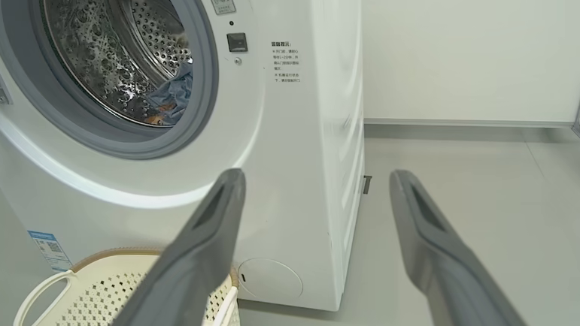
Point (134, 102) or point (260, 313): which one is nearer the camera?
Point (260, 313).
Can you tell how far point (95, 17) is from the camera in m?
0.725 metres.
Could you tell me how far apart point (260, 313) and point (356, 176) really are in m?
0.331 metres.
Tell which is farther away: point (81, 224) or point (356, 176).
Point (356, 176).
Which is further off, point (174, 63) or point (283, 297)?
Point (174, 63).
